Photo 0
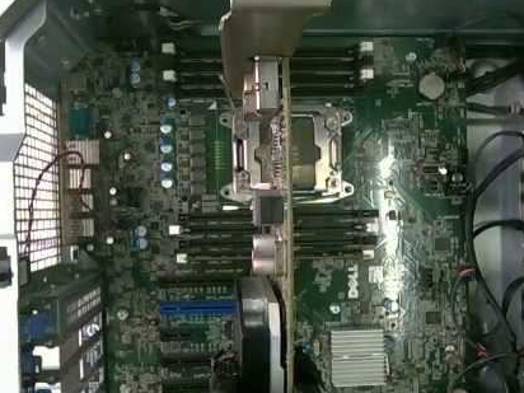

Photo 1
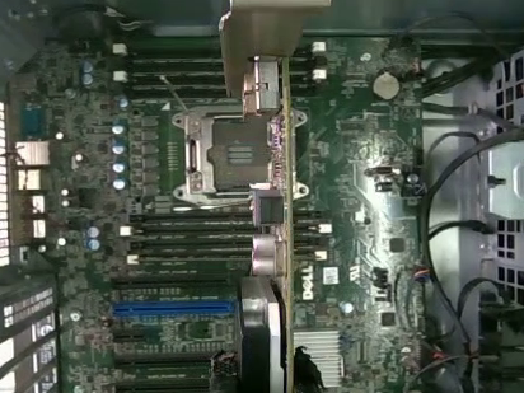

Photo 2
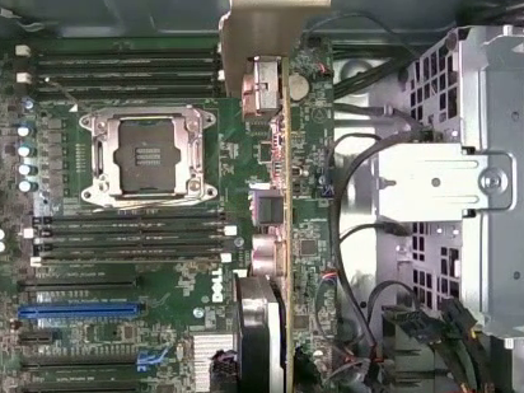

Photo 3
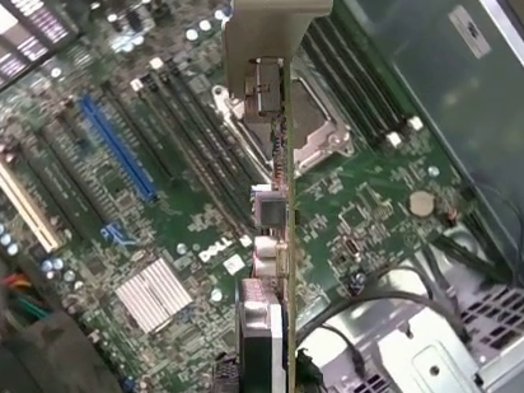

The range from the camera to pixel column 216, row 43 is 15.3 inches.
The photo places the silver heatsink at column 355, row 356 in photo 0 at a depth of 15.1 inches.
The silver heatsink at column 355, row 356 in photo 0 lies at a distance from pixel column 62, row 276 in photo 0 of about 8.9 inches.
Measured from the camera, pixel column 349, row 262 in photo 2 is 15.8 inches away.
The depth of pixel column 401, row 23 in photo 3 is 13.8 inches.
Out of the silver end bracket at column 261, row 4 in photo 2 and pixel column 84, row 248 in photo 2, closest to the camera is the silver end bracket at column 261, row 4 in photo 2.
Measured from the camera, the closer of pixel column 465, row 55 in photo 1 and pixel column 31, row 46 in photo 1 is pixel column 31, row 46 in photo 1.
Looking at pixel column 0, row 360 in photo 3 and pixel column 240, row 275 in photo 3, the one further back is pixel column 240, row 275 in photo 3.
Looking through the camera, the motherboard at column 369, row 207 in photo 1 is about 15.5 inches away.
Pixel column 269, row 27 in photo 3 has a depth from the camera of 5.4 inches.
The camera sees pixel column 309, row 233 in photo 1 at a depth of 15.2 inches.
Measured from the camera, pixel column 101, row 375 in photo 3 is 13.0 inches away.
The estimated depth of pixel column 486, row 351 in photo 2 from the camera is 12.3 inches.
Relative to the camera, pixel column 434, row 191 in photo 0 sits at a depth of 15.7 inches.
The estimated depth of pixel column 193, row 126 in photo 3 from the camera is 15.1 inches.
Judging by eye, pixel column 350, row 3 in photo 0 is 13.3 inches from the camera.
